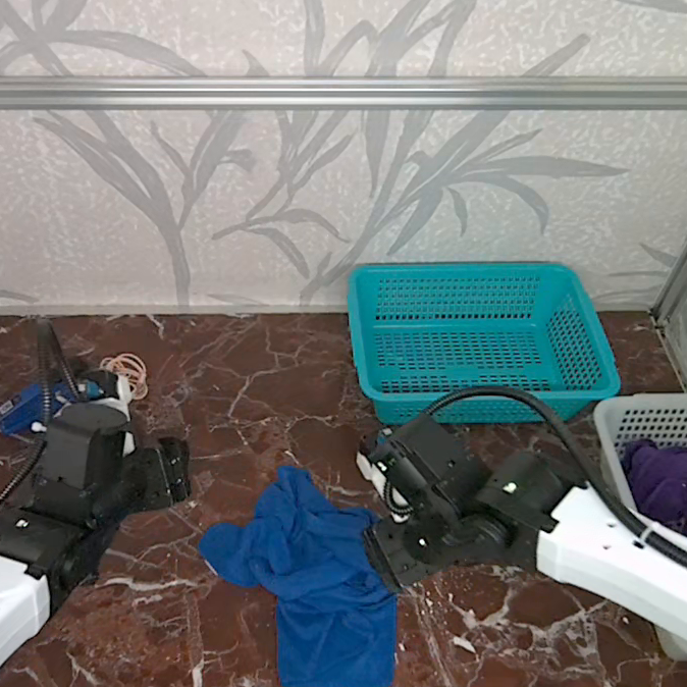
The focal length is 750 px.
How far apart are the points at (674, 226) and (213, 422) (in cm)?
77.7
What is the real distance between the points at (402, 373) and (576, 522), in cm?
64.7
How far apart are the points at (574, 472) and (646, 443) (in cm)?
52.1
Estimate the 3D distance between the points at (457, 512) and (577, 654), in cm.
41.7
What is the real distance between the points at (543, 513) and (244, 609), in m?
0.48
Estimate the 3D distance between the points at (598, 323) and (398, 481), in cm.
60.2
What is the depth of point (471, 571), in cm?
95.7
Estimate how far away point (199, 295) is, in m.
1.27
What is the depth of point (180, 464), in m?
0.76
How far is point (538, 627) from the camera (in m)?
0.91
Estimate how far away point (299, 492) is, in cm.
98.9
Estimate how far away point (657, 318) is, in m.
1.27
